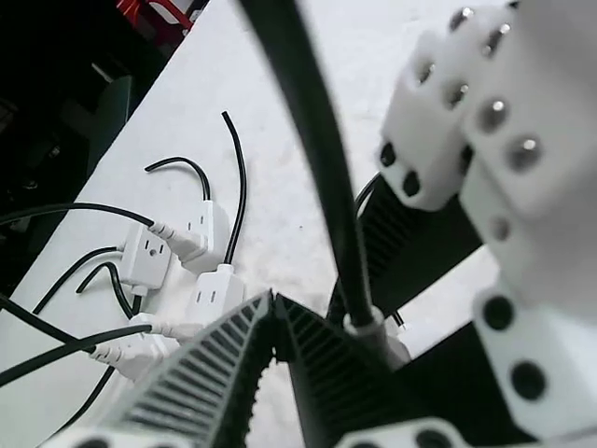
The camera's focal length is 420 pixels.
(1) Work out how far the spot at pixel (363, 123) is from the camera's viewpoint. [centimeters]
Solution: around 28.9 centimeters
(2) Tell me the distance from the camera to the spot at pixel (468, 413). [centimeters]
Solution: around 8.1 centimeters
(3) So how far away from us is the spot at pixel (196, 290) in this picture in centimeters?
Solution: around 27.2 centimeters
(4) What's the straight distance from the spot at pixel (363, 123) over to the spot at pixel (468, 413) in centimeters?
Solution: around 23.3 centimeters
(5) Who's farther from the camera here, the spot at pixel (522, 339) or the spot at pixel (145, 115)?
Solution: the spot at pixel (145, 115)
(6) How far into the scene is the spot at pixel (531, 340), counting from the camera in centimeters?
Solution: around 6.0 centimeters
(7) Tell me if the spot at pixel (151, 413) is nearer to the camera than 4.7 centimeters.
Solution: no
